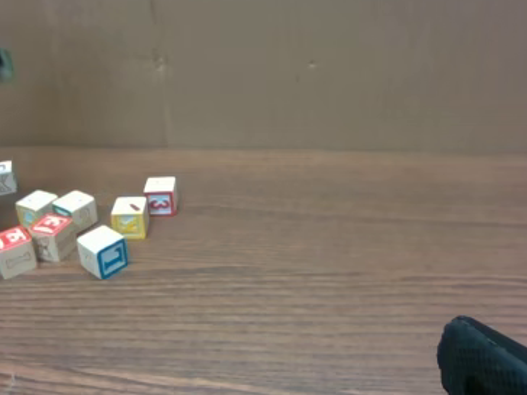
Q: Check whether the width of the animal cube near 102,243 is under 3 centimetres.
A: no
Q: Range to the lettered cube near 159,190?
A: roughly 47.7 centimetres
